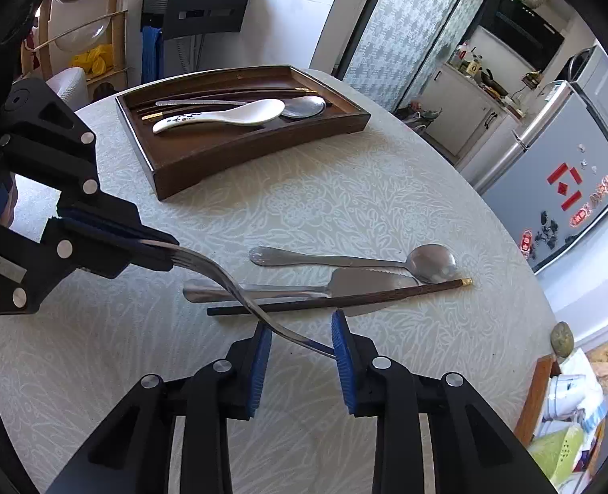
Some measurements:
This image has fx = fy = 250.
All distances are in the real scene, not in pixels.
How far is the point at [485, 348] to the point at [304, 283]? Approximately 19.6 cm.
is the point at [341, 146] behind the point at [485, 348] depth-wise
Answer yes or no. Yes.
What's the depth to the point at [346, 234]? Close to 19.7 cm.
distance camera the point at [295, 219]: Somewhere near 19.1 cm.
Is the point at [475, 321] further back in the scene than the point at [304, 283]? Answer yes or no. Yes.
